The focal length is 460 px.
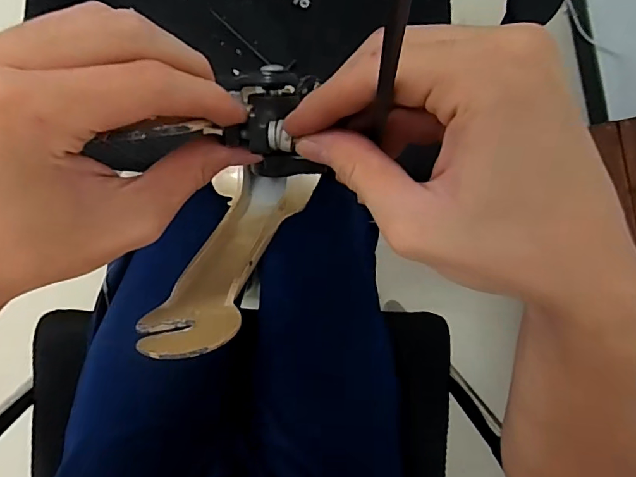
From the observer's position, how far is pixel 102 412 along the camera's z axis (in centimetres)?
40.8

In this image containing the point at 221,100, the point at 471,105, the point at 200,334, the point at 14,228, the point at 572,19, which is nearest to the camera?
the point at 471,105

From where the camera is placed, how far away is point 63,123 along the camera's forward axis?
0.456 ft

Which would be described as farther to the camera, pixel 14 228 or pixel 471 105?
pixel 14 228

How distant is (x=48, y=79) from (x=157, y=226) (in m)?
0.066

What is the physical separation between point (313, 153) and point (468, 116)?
0.069 metres

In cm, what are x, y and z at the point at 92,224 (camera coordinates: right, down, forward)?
(-8.1, -0.5, 16.6)

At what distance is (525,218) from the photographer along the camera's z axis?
0.140 meters

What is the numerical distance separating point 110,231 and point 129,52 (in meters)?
0.063

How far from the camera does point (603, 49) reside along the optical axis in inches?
37.49

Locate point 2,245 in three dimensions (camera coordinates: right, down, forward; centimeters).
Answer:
(-10.5, 0.3, 15.4)

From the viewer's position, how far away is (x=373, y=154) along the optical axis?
171 mm

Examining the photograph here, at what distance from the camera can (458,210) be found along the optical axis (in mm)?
146

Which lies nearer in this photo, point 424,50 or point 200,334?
point 424,50

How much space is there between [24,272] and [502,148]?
0.167 meters

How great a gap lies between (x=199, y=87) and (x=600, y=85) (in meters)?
1.072

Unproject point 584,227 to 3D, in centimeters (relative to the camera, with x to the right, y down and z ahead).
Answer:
(8.3, -0.3, 14.1)

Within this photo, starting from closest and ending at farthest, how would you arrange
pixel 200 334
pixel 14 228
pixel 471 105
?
1. pixel 471 105
2. pixel 14 228
3. pixel 200 334

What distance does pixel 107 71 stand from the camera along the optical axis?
5.69 inches

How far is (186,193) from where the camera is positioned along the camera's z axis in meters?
0.189

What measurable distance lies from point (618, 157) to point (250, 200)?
763 mm

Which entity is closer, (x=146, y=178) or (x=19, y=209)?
(x=19, y=209)

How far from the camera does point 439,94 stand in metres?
0.135
